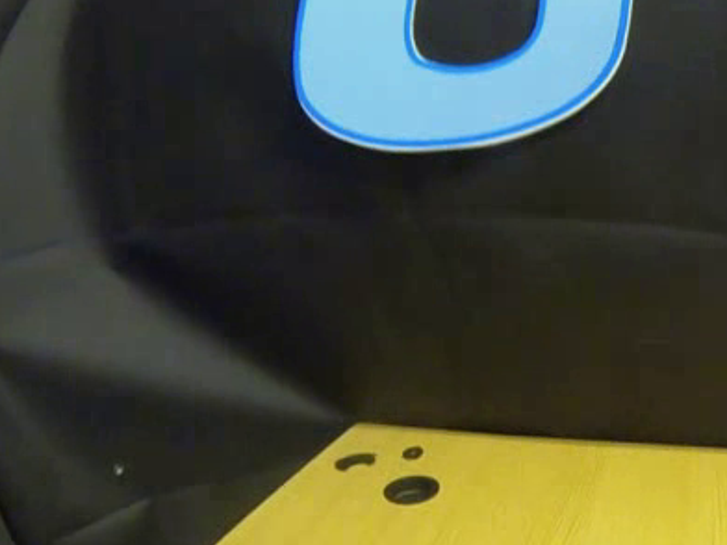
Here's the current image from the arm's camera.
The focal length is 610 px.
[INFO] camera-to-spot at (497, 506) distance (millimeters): 465
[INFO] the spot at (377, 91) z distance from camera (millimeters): 507
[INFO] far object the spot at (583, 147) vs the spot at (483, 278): spot at (483, 278)
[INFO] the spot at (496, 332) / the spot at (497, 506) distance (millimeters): 179
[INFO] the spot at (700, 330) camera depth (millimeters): 444
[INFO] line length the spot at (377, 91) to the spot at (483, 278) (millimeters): 215
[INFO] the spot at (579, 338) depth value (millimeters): 500
